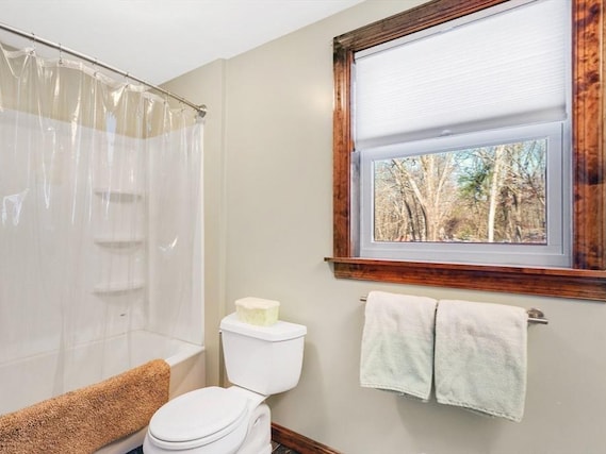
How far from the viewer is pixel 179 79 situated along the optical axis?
2.39 m

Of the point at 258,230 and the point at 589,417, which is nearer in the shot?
the point at 589,417

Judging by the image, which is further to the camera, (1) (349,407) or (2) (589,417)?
(1) (349,407)

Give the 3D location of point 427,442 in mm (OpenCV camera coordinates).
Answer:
(541, 937, 1429)

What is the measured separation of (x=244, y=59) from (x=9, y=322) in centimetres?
182

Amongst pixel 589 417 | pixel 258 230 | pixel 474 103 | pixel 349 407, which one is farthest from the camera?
pixel 258 230

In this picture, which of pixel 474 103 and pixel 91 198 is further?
pixel 91 198

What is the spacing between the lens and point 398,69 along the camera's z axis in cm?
156

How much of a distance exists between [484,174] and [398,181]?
0.37m

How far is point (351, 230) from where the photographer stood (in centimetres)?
166

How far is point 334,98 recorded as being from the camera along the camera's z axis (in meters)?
1.68

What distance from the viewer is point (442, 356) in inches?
50.2

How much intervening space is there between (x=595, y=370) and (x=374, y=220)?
3.28 feet

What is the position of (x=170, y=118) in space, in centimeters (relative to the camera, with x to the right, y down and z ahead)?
(-81, -67, 204)

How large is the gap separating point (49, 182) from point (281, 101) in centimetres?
120

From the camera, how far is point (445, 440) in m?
1.39

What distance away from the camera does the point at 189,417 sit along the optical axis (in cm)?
139

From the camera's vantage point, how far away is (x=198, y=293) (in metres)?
2.22

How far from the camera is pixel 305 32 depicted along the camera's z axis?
1806mm

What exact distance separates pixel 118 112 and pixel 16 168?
22.1 inches

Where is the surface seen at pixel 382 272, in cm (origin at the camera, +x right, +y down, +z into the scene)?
(37, 21, 154)

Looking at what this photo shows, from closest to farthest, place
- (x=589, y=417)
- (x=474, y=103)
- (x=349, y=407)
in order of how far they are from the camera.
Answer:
(x=589, y=417) < (x=474, y=103) < (x=349, y=407)

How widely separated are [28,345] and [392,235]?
1769 millimetres
